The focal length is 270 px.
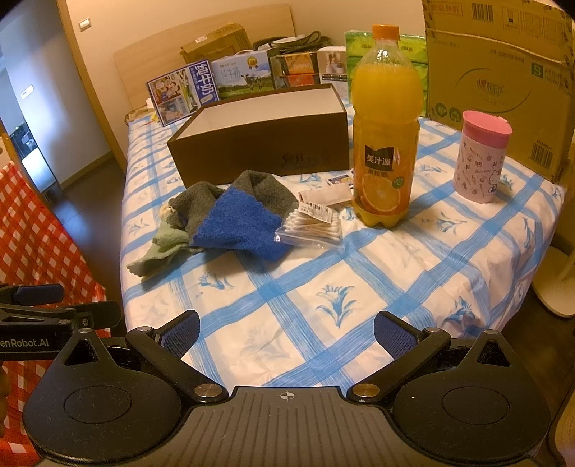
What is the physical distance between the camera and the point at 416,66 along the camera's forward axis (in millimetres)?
554

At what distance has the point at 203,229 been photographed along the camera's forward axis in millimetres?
315

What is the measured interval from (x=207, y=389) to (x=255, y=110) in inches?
27.23

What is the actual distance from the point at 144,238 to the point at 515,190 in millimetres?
714

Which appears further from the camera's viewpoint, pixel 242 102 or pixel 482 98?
pixel 242 102

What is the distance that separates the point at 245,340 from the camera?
0.283m

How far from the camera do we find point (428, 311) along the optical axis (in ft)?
0.840

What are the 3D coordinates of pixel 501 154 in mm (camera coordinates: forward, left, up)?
(301, -334, 145)

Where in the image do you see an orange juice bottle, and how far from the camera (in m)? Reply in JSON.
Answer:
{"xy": [385, 126], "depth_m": 0.265}

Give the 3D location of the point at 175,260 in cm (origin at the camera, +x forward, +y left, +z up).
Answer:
(39.3, 17.5, -2.0)

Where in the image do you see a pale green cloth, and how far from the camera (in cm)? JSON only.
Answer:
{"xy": [162, 248], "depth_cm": 38.6}

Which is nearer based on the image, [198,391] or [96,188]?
[198,391]

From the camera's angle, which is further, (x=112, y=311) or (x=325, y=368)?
(x=325, y=368)

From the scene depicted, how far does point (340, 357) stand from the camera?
252mm

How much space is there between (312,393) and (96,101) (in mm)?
2095

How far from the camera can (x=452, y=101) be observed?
520mm

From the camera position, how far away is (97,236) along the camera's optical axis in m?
1.515

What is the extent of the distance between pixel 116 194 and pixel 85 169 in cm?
116.4

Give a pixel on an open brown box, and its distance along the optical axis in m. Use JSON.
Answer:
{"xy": [259, 140], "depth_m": 0.450}

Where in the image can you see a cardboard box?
(500,79)

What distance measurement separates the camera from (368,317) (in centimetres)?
27.7

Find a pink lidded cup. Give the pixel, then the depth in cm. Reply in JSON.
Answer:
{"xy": [480, 158], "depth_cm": 32.3}
